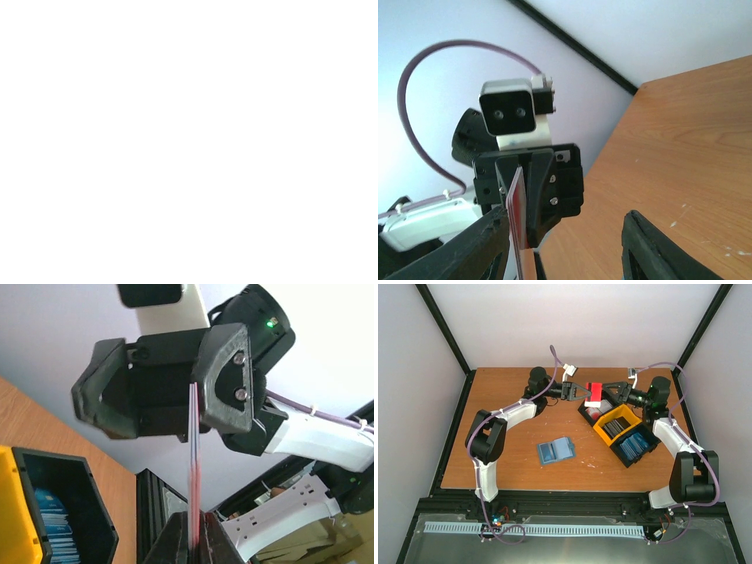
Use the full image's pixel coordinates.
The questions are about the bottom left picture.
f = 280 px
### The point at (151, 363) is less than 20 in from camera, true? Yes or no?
yes

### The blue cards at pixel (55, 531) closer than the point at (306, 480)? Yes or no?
yes

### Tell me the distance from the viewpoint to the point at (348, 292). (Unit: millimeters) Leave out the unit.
608

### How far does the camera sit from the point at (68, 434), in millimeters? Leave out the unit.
580

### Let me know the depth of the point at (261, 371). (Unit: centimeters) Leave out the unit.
27.8

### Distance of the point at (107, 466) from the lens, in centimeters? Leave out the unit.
62.2

